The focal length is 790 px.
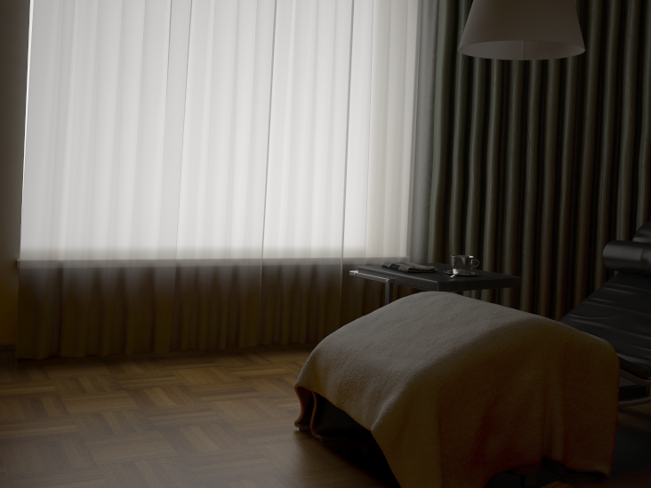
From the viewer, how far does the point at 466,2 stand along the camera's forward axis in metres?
4.19

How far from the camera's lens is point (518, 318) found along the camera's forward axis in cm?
247

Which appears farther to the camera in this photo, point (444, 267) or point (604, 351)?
point (444, 267)

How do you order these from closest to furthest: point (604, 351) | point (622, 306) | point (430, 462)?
1. point (430, 462)
2. point (604, 351)
3. point (622, 306)

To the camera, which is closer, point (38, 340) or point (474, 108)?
point (38, 340)

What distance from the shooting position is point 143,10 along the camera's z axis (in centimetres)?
361

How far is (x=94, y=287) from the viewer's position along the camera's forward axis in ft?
12.0

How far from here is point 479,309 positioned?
2.61 m

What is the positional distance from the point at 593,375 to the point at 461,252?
1.84m

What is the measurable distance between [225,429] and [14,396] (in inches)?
35.8

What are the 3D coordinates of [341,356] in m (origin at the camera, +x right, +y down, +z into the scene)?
(0.05, 0.37, 2.61)

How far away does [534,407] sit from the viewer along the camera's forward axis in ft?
7.95

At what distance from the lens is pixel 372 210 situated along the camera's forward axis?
169 inches

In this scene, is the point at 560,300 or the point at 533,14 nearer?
the point at 533,14

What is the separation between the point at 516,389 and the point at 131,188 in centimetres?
208

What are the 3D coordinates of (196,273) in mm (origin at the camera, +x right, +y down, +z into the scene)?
(-633, 142, 3880)

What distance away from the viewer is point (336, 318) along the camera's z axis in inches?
166

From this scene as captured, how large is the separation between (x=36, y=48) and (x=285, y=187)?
1373mm

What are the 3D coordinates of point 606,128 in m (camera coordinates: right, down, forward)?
(1.46, -0.60, 4.08)

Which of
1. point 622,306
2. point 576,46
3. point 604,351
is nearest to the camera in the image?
point 604,351

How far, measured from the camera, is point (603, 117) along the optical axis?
410cm

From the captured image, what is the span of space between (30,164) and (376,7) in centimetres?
198

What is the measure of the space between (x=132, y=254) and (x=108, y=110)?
2.24 ft
